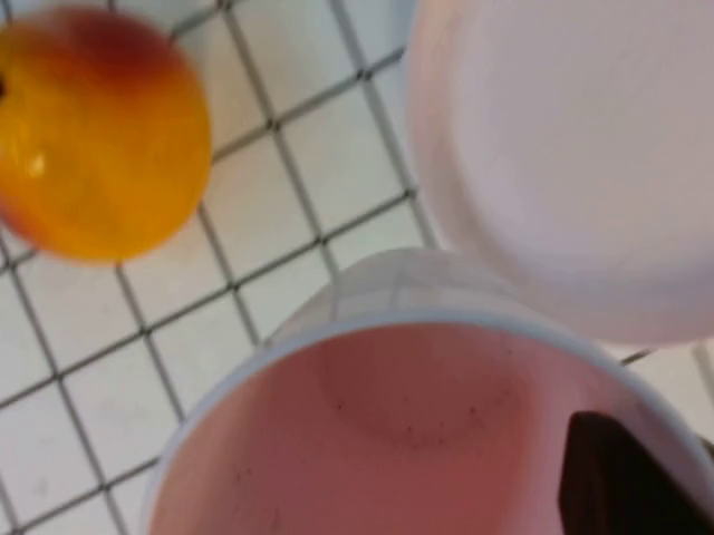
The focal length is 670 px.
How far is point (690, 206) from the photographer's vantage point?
26.5cm

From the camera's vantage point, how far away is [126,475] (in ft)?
0.94

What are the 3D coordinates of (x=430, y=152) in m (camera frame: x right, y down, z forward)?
(0.032, -0.048, 0.264)

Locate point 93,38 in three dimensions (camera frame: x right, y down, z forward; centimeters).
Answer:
(-7.8, -7.3, 20.9)

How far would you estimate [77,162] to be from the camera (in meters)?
0.20

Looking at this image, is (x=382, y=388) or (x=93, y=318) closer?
(x=382, y=388)

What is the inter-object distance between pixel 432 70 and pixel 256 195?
86 millimetres

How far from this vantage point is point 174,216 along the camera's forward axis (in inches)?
9.18

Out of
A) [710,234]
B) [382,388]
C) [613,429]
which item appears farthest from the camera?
[710,234]

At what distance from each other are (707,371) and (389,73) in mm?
175

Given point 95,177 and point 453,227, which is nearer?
point 95,177

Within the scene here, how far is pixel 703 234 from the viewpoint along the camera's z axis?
0.27 m

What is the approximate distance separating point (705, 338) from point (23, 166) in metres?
0.25

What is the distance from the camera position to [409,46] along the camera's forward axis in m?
0.25

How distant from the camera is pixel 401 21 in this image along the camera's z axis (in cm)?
26.9

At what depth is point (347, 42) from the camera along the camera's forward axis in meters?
0.27

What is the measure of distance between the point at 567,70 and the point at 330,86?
0.304 feet

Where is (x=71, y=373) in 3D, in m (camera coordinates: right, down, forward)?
(-0.116, 0.041, 0.285)

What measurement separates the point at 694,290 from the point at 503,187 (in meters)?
0.08

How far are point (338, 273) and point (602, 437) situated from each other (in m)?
0.18

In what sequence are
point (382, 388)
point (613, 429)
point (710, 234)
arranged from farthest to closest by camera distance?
point (710, 234) → point (382, 388) → point (613, 429)

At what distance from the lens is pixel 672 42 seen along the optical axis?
0.26 metres
